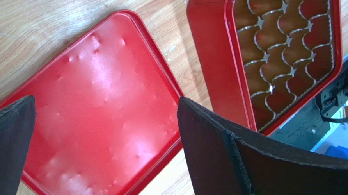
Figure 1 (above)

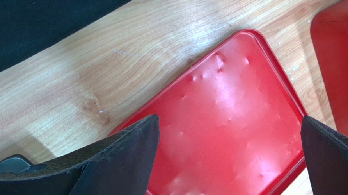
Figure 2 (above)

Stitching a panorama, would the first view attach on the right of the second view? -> Yes
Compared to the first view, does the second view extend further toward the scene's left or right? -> Left
